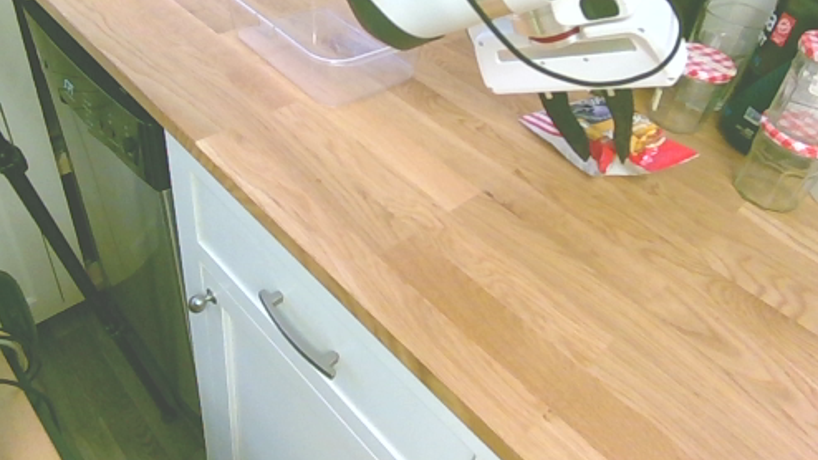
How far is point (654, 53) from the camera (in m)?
0.546
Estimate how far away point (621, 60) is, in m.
0.572
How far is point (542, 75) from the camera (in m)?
0.634
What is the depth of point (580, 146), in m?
0.687
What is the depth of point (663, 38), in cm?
53.4
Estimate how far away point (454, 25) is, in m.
0.502
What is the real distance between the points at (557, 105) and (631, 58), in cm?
10.6
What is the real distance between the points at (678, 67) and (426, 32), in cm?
21.7
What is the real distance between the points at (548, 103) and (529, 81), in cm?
3.4
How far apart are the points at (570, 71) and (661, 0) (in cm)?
10.1
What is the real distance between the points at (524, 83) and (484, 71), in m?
0.044
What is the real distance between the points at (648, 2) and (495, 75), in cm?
17.0
